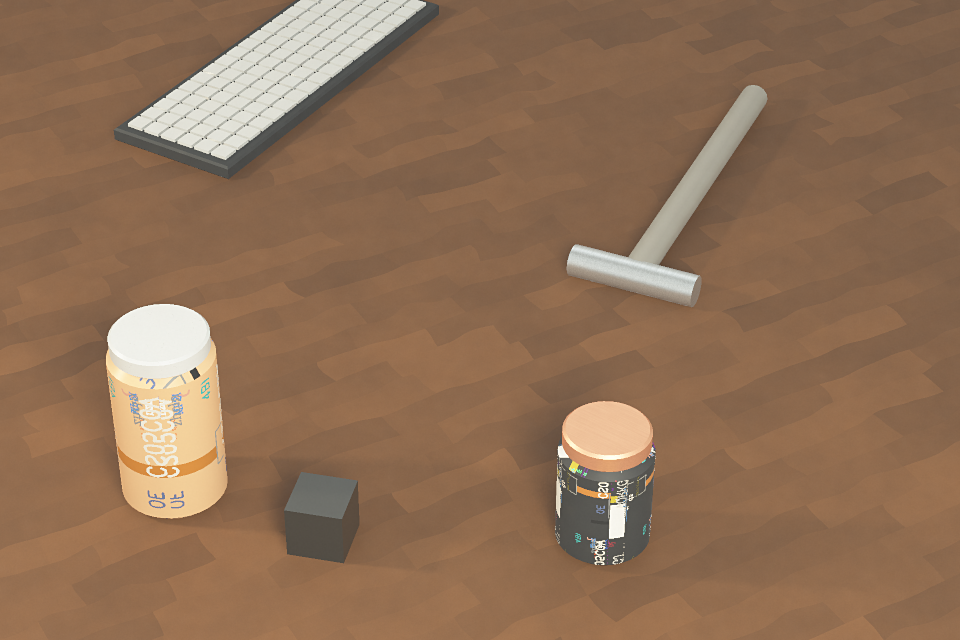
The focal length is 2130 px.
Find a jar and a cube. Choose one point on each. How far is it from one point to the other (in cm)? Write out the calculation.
Jar: at (605, 483), depth ≈ 146.0 cm
Cube: at (322, 517), depth ≈ 149.3 cm
Offset across the image ≈ 19.8 cm
Depth offset = 149.3 - 146.0 = 3.3 cm
Total distance = √(offset across the image² + depth offset²) = √(19.8² + 3.3²) = 20.1 cm
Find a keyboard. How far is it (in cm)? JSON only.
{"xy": [271, 81], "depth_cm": 202.4}
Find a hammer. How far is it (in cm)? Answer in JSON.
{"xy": [672, 219], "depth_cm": 182.3}
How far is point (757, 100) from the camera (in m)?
1.985
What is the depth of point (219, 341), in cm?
172.3
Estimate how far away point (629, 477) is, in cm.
146.2
